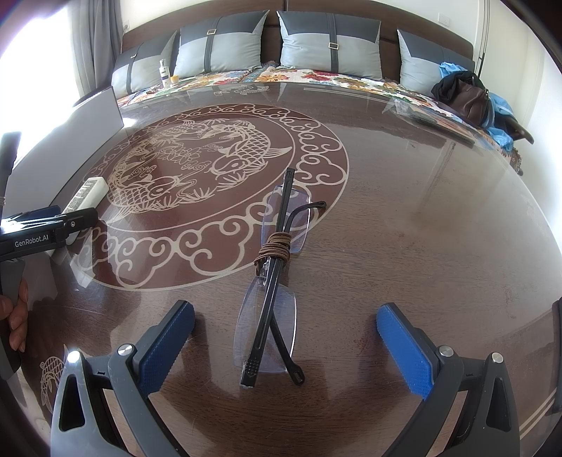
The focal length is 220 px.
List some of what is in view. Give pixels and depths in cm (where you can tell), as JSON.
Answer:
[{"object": "flat packet", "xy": [432, 117], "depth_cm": 31.4}, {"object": "tube", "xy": [87, 195]}, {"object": "small bottle", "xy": [164, 72], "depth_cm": 72.9}]

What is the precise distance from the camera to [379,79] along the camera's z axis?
85.4 centimetres

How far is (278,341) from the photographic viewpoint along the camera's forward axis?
0.10 m

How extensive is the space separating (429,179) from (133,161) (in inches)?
14.03

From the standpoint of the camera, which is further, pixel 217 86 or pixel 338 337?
pixel 217 86

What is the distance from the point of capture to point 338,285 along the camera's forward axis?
0.12 metres

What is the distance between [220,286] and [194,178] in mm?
115

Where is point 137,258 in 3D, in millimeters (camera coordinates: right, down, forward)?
(-108, 13, 132)

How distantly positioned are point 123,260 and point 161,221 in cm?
4.5

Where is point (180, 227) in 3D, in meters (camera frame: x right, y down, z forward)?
(-0.079, -0.010, 0.150)

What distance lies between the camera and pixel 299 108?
11.47 inches

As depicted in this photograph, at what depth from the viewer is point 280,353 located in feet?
0.33

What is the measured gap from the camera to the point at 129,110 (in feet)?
1.31

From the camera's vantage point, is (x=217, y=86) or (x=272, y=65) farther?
(x=272, y=65)

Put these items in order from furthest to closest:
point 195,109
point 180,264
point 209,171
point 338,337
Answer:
point 195,109
point 209,171
point 180,264
point 338,337

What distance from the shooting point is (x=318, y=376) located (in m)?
0.09

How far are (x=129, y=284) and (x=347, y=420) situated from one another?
0.517ft

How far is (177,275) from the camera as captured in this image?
12.6cm
